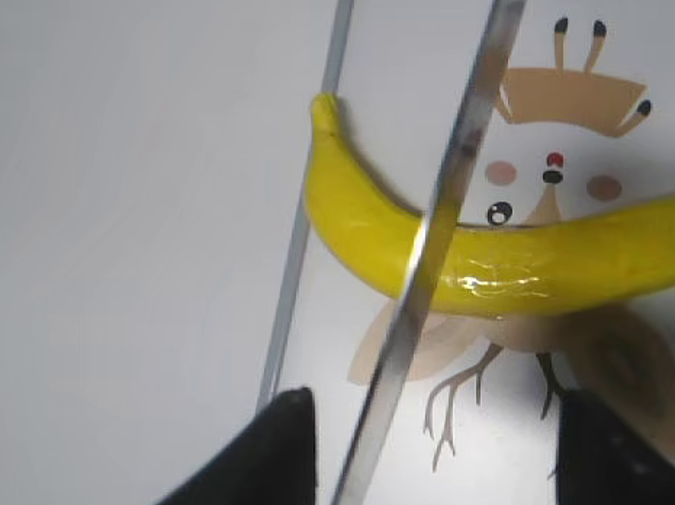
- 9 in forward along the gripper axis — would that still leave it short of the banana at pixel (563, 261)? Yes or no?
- No
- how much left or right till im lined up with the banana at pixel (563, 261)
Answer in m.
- Right by 0.048 m
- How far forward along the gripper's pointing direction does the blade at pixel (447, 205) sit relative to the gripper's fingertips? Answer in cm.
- 18.6 cm
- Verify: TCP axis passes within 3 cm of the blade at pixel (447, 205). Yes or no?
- Yes
